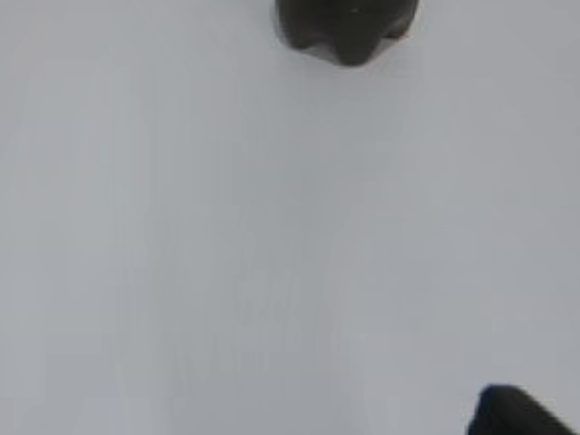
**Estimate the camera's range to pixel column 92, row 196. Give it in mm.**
It's roughly 355 mm from the lens.

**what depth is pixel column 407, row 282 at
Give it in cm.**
Estimated at 33.2 cm.

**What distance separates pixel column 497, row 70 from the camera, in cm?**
It's about 39.8 cm away.

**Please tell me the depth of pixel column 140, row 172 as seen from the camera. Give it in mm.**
Maybe 362 mm.

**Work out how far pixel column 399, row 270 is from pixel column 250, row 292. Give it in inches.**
roughly 2.0 in

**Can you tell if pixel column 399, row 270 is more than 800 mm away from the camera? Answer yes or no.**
no

